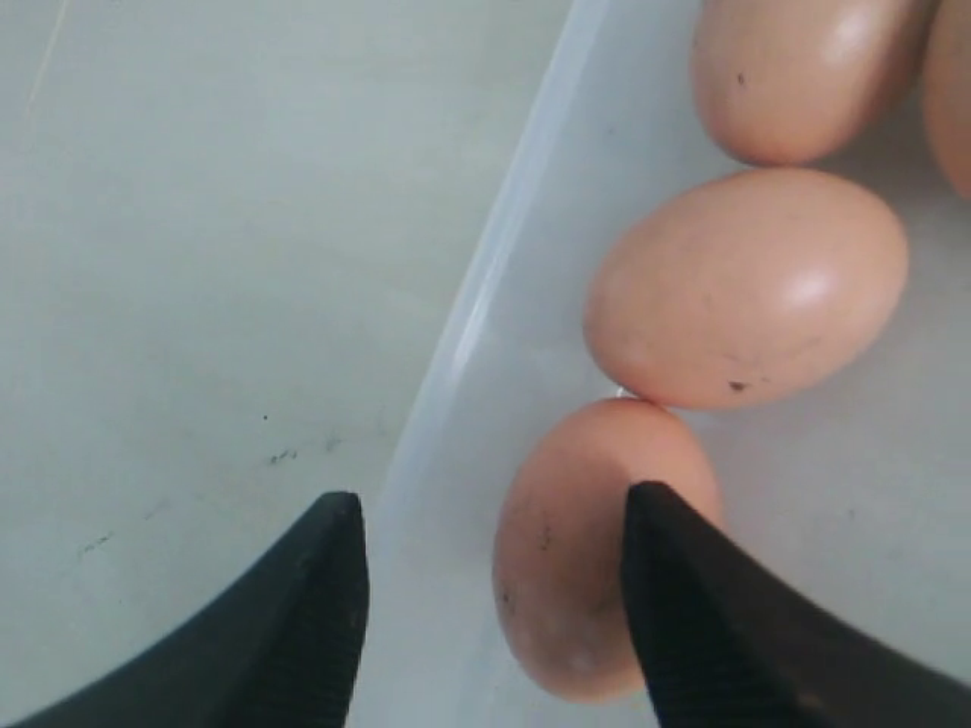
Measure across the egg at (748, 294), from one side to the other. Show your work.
True size ≈ 3.9 cm
Edges: (706, 183), (786, 393)
Apparent size = √((786 − 706)² + (393 − 183)²) = 225 px
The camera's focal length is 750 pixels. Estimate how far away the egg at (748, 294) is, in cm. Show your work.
Depth = focal length × true size ÷ apparent size = 750 × 3.9 ÷ 225 = 13.0 cm
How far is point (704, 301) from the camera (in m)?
0.12
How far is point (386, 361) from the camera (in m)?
0.23
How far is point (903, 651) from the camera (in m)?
0.13
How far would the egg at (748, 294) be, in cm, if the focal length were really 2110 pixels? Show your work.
Depth = focal length × true size ÷ apparent size = 2110 × 3.9 ÷ 225 = 36.6 cm
